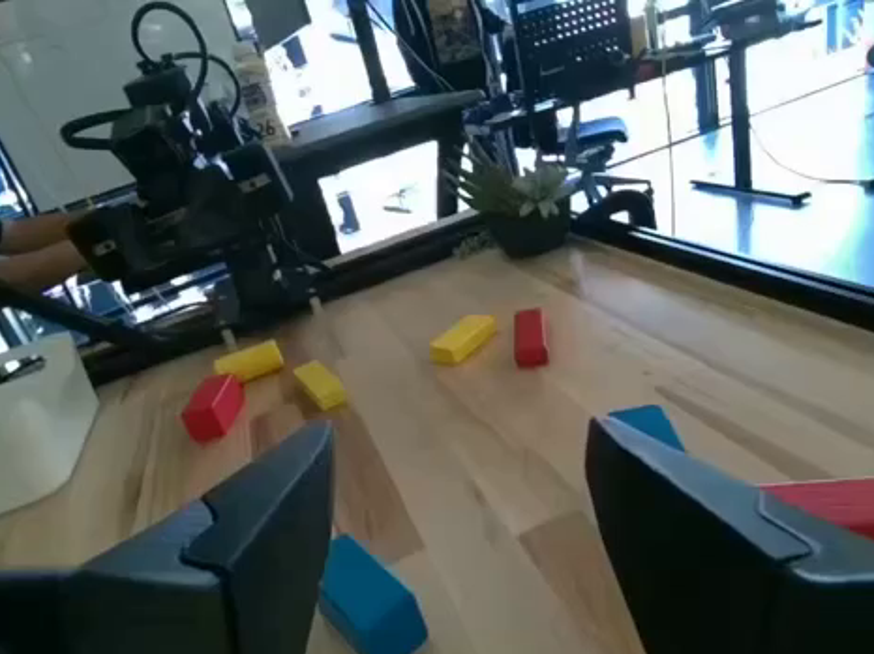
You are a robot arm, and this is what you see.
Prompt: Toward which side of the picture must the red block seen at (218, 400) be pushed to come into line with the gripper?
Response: Right

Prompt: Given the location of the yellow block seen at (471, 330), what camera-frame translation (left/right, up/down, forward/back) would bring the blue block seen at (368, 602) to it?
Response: Right by 2.8 inches / up by 4.9 inches / forward by 10.3 inches

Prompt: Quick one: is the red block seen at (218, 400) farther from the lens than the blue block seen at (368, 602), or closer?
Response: Farther

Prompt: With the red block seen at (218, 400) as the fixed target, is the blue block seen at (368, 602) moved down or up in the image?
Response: Up

